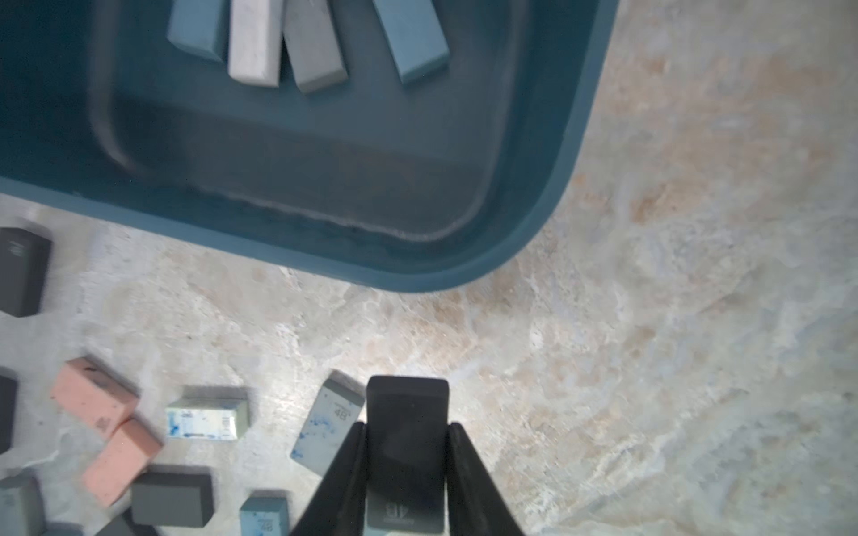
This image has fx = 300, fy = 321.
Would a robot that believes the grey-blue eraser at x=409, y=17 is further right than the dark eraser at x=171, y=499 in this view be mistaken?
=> no
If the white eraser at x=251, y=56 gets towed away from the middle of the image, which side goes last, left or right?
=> right
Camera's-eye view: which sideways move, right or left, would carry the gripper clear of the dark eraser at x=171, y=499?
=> right
